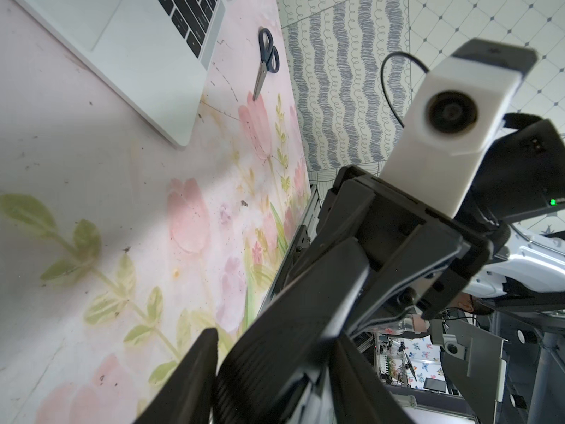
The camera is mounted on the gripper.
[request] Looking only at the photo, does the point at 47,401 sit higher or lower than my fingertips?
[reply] lower
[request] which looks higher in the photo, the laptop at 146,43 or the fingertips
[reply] the laptop at 146,43
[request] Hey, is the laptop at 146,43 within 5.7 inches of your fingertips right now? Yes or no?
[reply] no
